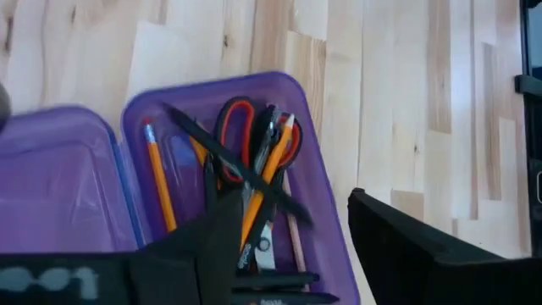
For alignment with the lid at x=63, y=202, is a rightward move of the end effector required? Answer: no
how far ahead of the gripper tips is the lid at x=63, y=202 along its axis Answer: The forward offset of the lid at x=63, y=202 from the gripper's fingertips along the gripper's axis is 72 mm.
